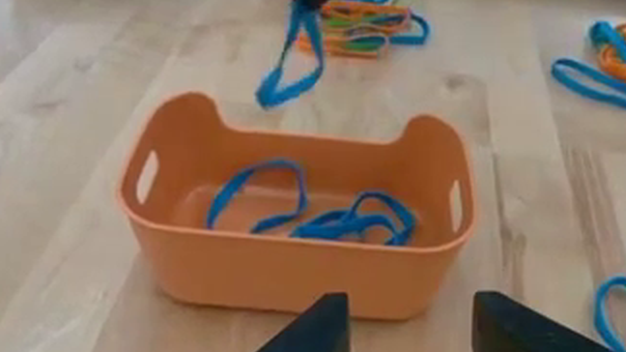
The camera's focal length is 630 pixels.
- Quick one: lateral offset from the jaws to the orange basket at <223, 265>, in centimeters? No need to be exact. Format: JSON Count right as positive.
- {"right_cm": -6}
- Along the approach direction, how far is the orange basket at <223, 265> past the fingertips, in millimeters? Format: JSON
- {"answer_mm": 143}
